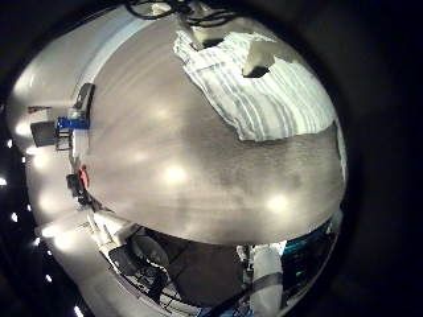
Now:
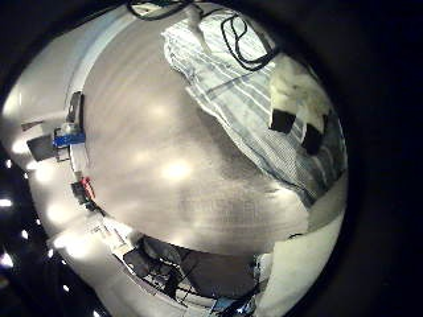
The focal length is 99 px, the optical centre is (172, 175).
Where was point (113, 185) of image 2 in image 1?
[109, 171]
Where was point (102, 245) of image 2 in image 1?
[90, 240]
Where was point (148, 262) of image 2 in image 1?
[135, 261]
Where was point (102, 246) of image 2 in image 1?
[90, 241]
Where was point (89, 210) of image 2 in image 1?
[80, 204]
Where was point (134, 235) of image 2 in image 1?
[123, 232]
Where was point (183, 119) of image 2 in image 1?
[181, 108]
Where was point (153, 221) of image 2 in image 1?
[144, 207]
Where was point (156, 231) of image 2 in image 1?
[145, 219]
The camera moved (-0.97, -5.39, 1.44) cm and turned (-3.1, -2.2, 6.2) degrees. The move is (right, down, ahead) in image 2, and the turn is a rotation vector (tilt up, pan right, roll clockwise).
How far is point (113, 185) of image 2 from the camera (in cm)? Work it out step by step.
Same point in image 1: (109, 171)
Lens distortion: too large to triangulate
Depth by eye ≈ 39.9 cm
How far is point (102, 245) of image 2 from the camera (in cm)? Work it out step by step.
Same point in image 1: (90, 240)
Lens distortion: too large to triangulate
Depth by eye ≈ 283.2 cm
